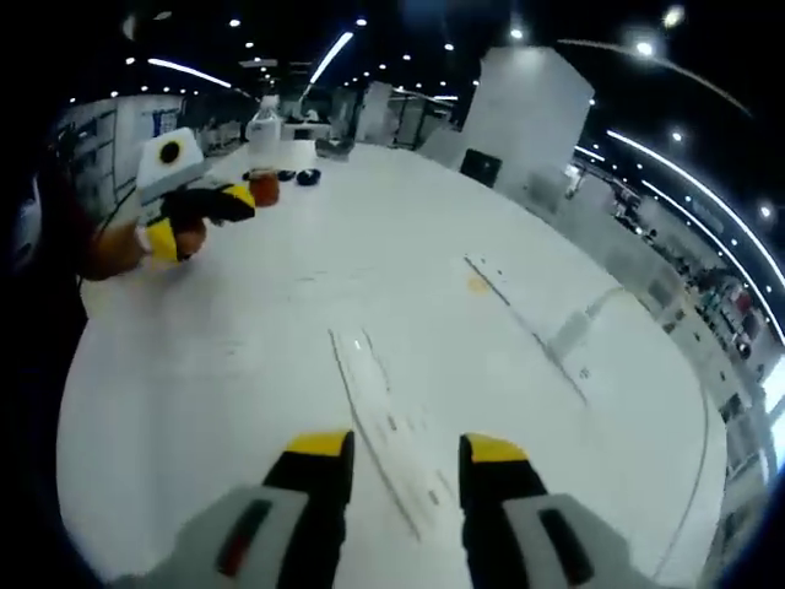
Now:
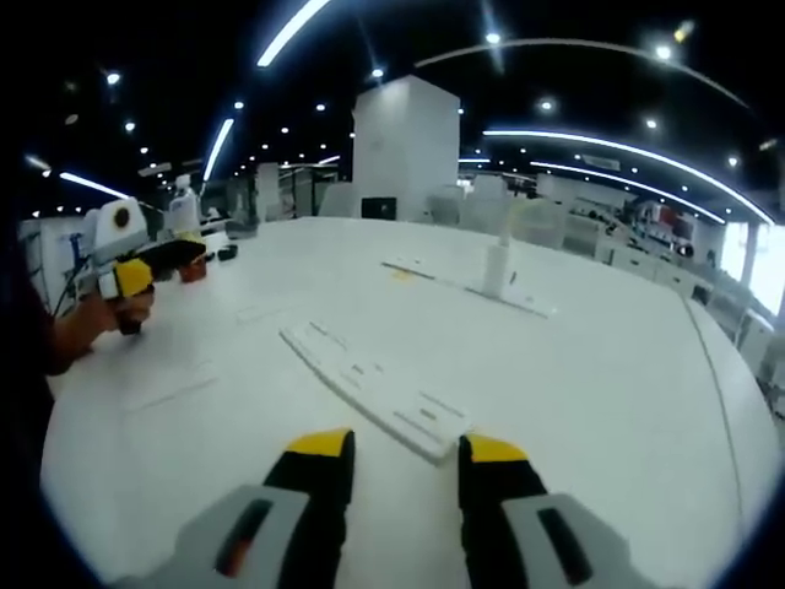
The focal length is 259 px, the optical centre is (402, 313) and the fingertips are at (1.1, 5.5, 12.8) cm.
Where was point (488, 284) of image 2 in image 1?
[556, 342]
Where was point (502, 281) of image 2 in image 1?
[570, 347]
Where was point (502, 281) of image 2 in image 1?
[570, 347]
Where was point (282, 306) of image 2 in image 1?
[343, 283]
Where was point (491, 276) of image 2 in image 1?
[562, 337]
